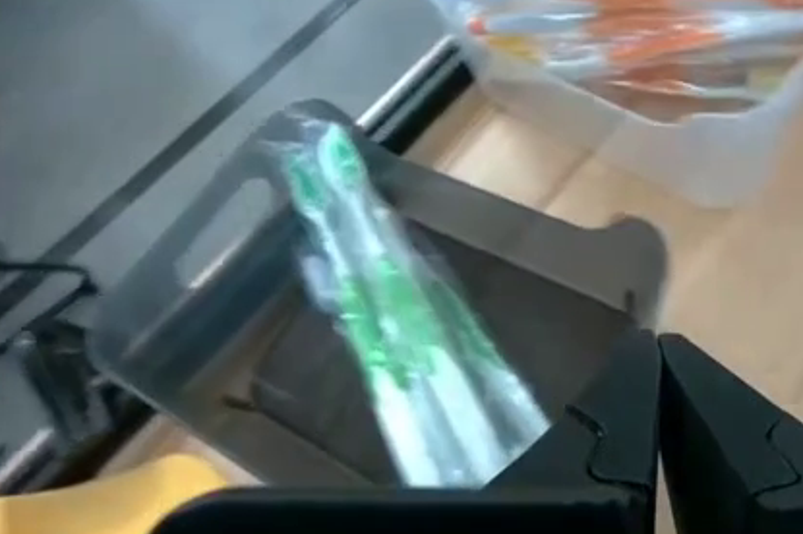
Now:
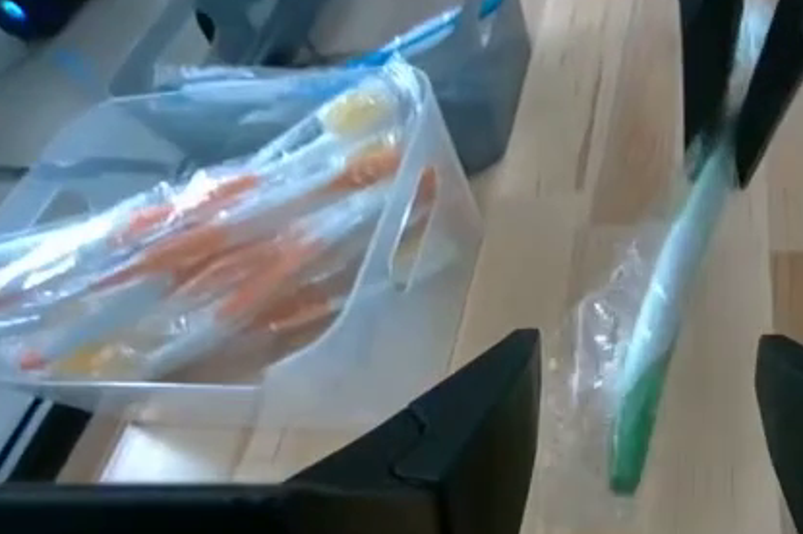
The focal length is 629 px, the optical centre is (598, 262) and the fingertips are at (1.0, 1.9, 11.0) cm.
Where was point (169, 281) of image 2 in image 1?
[596, 13]
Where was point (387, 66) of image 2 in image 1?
out of view
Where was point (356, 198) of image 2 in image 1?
[773, 14]
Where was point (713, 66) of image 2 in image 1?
out of view
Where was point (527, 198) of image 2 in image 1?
out of view
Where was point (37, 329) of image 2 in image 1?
[494, 7]
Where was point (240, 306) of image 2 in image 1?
[629, 57]
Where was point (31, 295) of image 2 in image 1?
out of view
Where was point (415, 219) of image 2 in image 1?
[792, 52]
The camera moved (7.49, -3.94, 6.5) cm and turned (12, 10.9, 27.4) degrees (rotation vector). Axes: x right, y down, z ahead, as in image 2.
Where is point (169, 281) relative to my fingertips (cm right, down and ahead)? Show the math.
Match in image 1: (596, 13)
Lens distortion: small
Without the rotation = (596, 13) rotated by (-12, -10.9, -27.4) degrees = (400, 201)
Disparity in x = 400 - 169 = 231 px
Pixels from centre = 400 - 598 = -198 px
Depth = (focal length × move right - pixels from centre × move ahead) / disparity = (629 × 7.49 - (-198) × 6.5) / 231 = (4711.21 - (-1287)) / 231 = 5998.21 / 231 = 26.0 cm
Right of the camera ≈ -18.0 cm
Down from the camera ≈ 0.8 cm
Offset = (right, down, depth) - fingertips = (-18.0, 0.8, 26.0) - (1.0, 1.9, 11.0) = (-19.0, -1.1, 15.0) cm
Between the fingers? no
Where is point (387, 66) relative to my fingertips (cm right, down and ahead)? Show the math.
Match in image 1: out of view, so can't triangulate
Estimated depth ≈ 25.7 cm
Right of the camera = (x - centre x) × depth / focal length = (387 - 598) × 25.7 / 629 = -8.6 cm
Down from the camera = (y - centre y) × depth / focal length = (66 - 262) × 25.7 / 629 = -8.0 cm
Offset = (right, down, depth) - fingertips = (-8.6, -8.0, 25.7) - (1.0, 1.9, 11.0) = (-9.6, -9.9, 14.7) cm
Between the fingers? no
